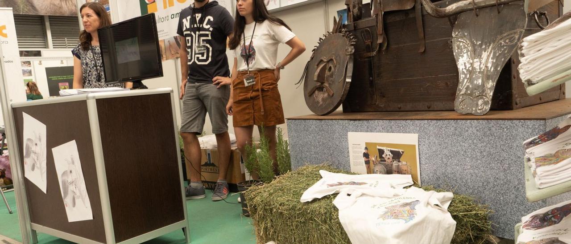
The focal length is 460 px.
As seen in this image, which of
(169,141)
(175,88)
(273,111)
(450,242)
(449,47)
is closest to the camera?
(450,242)

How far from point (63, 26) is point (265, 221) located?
904cm

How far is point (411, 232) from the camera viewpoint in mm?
1506

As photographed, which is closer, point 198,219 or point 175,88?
point 198,219

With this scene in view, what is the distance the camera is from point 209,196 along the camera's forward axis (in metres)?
3.67

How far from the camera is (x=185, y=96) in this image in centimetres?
348

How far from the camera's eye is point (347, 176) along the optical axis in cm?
211

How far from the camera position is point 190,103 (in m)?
3.46

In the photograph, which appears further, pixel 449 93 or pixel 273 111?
pixel 273 111

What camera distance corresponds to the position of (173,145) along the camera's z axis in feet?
8.36

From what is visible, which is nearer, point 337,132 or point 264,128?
point 337,132

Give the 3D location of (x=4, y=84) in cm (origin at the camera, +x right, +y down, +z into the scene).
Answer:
(-171, -23, 283)

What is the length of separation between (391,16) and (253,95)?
106 cm

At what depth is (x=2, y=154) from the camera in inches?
167

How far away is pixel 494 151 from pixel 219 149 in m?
2.24

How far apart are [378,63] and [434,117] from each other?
0.59 m

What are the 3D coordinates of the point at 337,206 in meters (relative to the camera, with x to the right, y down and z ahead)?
(0.20, 0.33, 1.78)

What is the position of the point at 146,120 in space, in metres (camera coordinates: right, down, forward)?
(-0.72, -0.01, 2.42)

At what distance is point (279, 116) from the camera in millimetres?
3047

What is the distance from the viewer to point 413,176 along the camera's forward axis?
2023 mm

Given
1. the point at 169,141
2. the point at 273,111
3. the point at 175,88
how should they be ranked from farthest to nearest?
the point at 175,88 → the point at 273,111 → the point at 169,141

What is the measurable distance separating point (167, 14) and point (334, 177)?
3.14 metres

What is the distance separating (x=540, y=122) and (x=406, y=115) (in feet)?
2.03
